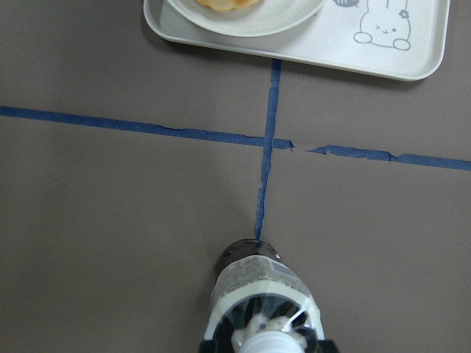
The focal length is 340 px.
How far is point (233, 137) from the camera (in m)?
0.350
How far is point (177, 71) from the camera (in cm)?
35.3
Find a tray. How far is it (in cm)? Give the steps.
Position in the image: (412, 59)
Edge pixels: (168, 40), (444, 40)
Size in the image = 444 - 168 = 276 px
Real size ≈ 28.6 cm
Depth = focal length × real size / size in the image = 340 × 28.6 / 276 = 35.2 cm
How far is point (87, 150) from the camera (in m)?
0.347
